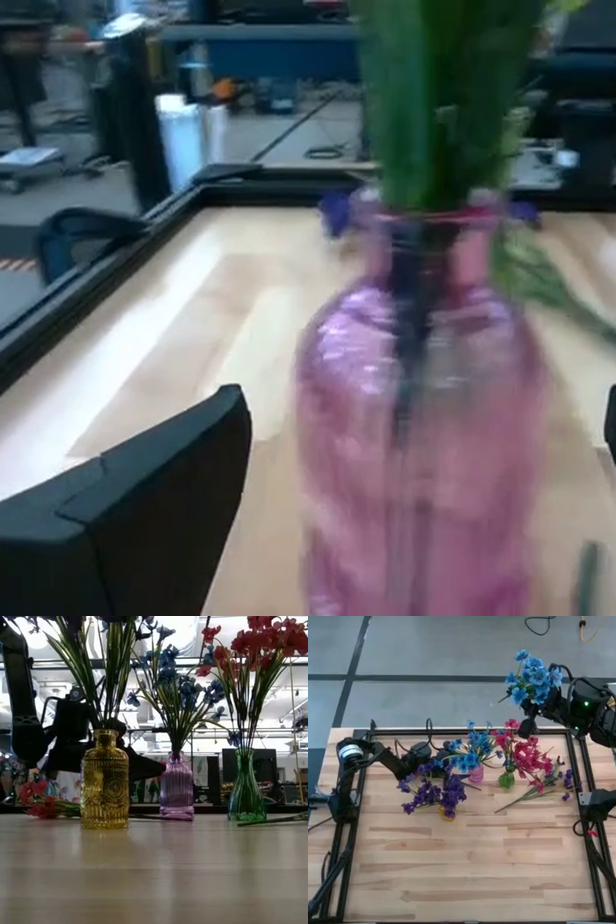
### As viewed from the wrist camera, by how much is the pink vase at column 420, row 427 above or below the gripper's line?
down 5 mm

